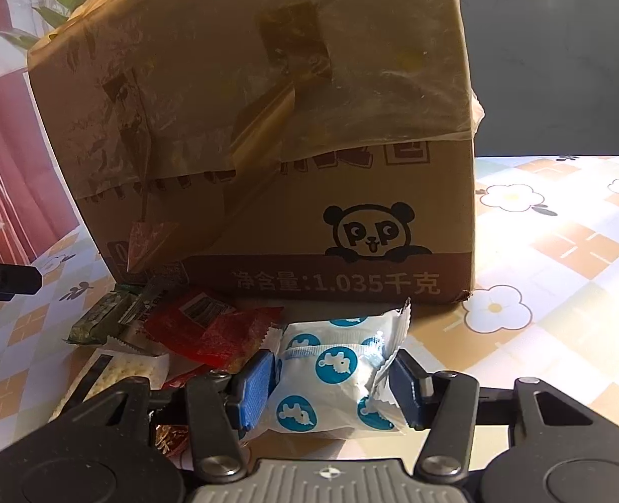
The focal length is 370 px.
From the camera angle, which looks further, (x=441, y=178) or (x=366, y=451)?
(x=441, y=178)

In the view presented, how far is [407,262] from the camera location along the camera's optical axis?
0.193 m

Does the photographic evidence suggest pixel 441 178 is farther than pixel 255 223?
No

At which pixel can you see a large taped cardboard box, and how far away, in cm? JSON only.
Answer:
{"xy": [282, 134], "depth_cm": 15.9}

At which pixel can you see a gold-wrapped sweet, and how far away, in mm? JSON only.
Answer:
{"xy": [172, 436], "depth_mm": 159}

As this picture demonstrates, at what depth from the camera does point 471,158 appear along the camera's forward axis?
0.152 meters

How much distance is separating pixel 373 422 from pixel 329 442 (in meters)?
0.049

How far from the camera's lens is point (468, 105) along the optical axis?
14.0 cm

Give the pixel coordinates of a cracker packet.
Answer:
(127,371)

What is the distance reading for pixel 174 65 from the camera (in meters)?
0.169

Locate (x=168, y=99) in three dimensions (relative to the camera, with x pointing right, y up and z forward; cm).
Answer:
(-7.7, 8.3, 18.2)

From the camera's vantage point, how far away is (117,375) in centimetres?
18.4

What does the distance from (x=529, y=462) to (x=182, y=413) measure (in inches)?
3.20

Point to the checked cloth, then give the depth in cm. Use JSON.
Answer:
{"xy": [584, 261], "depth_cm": 19.4}

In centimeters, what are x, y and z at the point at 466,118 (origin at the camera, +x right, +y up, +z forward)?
(6.6, 5.7, 14.3)

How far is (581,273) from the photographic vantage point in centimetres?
18.6

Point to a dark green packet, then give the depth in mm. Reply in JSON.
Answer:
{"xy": [101, 320], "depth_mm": 250}

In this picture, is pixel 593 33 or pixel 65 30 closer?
pixel 65 30

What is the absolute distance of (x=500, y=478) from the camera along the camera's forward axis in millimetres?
47

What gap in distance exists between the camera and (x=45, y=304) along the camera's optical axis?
0.339 metres

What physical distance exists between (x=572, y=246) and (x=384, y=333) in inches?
6.74

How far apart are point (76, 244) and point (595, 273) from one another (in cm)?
59.4
